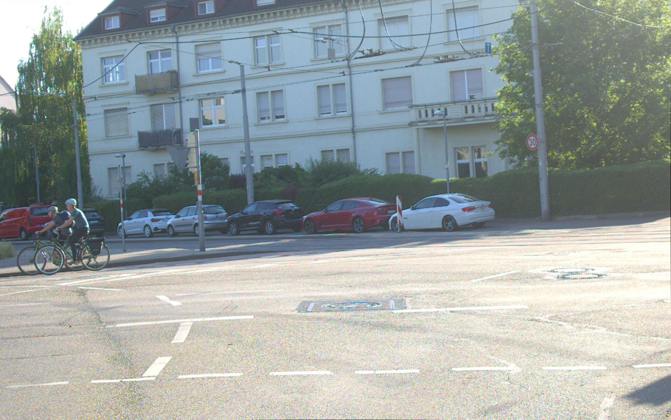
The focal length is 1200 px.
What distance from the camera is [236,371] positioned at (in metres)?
9.71

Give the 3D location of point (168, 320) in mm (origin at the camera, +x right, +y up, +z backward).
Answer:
(-1853, -1282, -13485)

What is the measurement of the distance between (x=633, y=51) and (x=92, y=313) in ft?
122

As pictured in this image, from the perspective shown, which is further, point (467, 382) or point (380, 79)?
point (380, 79)

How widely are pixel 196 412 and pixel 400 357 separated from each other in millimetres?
2569

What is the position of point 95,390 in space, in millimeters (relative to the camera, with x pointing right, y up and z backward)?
(-1798, -1386, -9038)

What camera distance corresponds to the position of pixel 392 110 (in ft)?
232

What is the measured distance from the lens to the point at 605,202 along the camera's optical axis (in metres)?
43.6

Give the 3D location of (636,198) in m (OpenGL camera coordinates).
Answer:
(10.99, 0.25, -43.37)

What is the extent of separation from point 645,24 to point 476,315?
37.3 meters

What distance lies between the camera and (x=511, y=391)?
28.2 feet

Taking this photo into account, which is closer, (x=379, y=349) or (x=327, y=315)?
(x=379, y=349)

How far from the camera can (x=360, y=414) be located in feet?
25.8

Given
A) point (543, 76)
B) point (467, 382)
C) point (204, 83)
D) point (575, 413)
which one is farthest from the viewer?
point (204, 83)

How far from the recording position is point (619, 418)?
24.9 ft

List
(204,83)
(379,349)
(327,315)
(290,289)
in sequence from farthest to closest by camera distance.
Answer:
1. (204,83)
2. (290,289)
3. (327,315)
4. (379,349)

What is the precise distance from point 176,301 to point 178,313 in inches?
58.0

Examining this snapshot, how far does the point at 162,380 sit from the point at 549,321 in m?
4.61

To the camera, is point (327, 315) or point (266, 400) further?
point (327, 315)

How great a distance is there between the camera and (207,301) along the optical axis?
15449 millimetres

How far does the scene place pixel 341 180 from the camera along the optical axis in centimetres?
5553

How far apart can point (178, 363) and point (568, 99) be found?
41130mm

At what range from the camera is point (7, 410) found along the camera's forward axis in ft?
27.8
